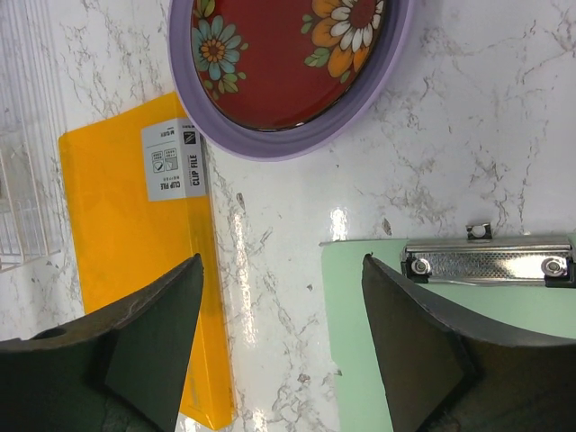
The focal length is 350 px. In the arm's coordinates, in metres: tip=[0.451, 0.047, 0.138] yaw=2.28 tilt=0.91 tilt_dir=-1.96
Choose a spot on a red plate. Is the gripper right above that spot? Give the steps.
Red plate: at (276, 60)
Going straight down, the gripper lands at: (367, 232)
Gap right in the picture ≈ -0.064 m
Gap up in the picture ≈ 0.126 m
Picture right, in the arm's axes = (cos(yaw), sin(yaw)) = (cos(2.28), sin(2.28)) = (-0.651, 0.759)
Picture up, in the arm's axes = (-sin(yaw), cos(yaw)) = (-0.759, -0.651)
Move = gap right · picture right + gap up · picture up = -0.064 · (-0.651, 0.759) + 0.126 · (-0.759, -0.651) = (-0.054, -0.131) m
Target = tip + move = (0.451, 0.047) + (-0.054, -0.131) = (0.397, -0.084) m
Length of the move = √((-0.054)² + (-0.131)²) = 0.142 m
Lined up (within 0.02 m)? 0.142 ≥ 0.02, so no
